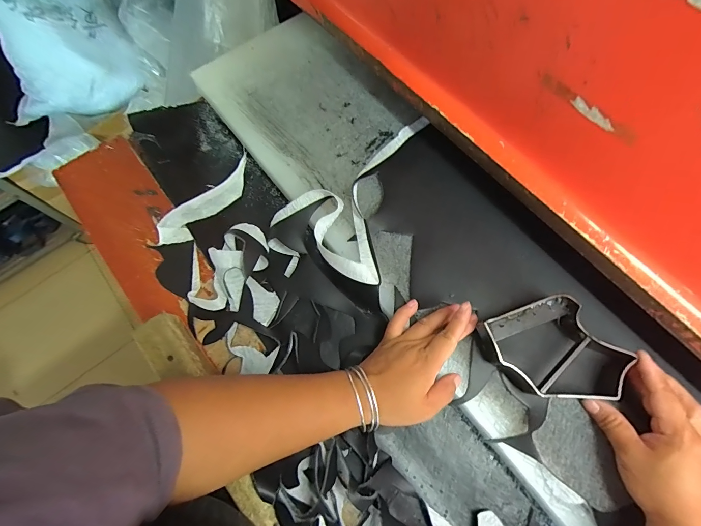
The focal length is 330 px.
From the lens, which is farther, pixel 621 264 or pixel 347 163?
pixel 347 163

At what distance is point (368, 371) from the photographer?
34.0 cm

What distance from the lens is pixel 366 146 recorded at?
0.47m

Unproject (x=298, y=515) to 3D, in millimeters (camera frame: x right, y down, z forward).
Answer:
(-47, 228, 296)

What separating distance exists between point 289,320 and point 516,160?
329 millimetres

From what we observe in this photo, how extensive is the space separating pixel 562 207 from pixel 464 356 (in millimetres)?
196

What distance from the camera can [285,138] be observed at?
47.0 centimetres

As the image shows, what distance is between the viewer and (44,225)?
1.20 meters

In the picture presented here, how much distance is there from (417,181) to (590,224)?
0.662 feet

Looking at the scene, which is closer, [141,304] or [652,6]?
[652,6]

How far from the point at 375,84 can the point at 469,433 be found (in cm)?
47.9

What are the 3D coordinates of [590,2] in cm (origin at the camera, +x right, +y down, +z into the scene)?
(17.5, -19.0, 23.9)

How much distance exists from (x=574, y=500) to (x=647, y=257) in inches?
9.86

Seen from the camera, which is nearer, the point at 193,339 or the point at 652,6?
the point at 652,6

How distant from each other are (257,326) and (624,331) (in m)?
0.43

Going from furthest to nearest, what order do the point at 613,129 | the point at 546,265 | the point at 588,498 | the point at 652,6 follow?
the point at 546,265 > the point at 588,498 > the point at 613,129 > the point at 652,6

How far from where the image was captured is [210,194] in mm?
461

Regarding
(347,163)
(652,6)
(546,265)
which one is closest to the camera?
(652,6)

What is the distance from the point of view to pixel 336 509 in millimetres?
310

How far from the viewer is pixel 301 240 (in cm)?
44.3

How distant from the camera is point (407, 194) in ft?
1.44

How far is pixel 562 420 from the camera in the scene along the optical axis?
1.149 ft

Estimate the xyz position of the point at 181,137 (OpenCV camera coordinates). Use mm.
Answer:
(-256, -191, 496)
